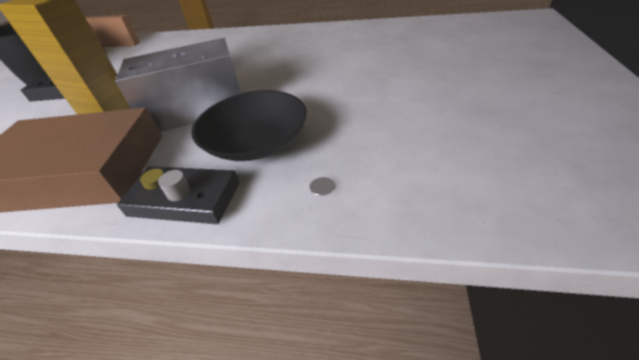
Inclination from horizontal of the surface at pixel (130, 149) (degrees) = 90 degrees
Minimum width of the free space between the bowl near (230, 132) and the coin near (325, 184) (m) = 0.043 m
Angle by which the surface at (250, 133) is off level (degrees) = 0 degrees
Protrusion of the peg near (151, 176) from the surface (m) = 0.007 m
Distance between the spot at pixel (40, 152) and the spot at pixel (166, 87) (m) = 0.131 m
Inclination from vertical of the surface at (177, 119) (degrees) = 0 degrees
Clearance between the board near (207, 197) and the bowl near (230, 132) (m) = 0.010 m
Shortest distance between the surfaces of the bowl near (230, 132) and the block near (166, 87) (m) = 0.013 m
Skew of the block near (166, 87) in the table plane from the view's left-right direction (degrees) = 18 degrees
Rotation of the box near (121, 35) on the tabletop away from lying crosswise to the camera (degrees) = 11 degrees
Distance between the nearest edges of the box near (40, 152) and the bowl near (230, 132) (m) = 0.056 m
